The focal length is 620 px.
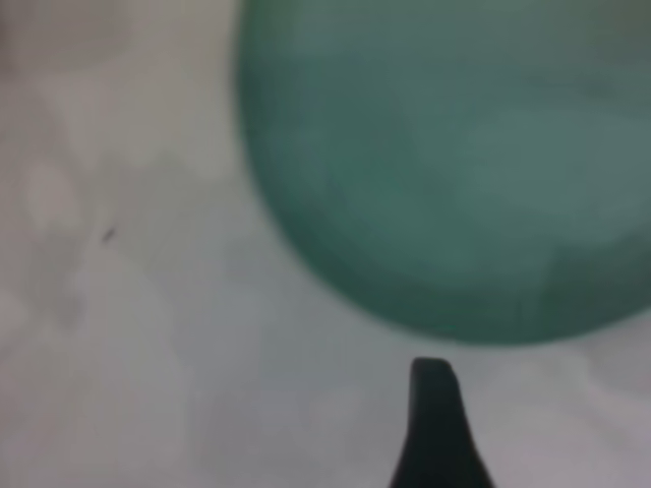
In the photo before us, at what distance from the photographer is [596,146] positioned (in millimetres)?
213

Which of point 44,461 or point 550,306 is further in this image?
point 44,461

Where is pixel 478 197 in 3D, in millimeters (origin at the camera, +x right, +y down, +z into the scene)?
(60, -19, 233)

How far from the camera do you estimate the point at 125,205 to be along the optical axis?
0.33 metres

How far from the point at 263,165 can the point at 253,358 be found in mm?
93

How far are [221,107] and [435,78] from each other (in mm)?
106

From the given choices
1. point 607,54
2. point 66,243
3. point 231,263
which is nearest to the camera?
point 607,54

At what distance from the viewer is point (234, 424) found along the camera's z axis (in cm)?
30.7

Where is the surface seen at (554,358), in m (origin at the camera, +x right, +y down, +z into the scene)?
(0.087, 0.041, 0.232)

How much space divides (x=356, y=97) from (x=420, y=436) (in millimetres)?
182

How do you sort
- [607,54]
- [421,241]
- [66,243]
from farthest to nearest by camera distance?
[66,243], [421,241], [607,54]

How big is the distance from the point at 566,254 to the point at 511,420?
6.9cm

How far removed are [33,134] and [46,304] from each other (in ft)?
0.32

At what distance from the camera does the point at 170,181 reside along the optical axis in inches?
12.21

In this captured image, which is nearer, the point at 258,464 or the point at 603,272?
the point at 603,272

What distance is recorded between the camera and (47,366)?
36.8 centimetres

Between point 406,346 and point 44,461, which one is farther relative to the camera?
point 44,461

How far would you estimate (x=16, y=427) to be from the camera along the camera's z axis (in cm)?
38.7

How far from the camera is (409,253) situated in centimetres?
24.8

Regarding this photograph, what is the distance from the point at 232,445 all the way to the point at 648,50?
9.67 inches

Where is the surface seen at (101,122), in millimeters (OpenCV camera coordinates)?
(-115, -67, 327)

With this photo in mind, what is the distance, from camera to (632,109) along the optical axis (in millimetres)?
207

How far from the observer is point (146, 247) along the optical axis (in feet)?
1.05
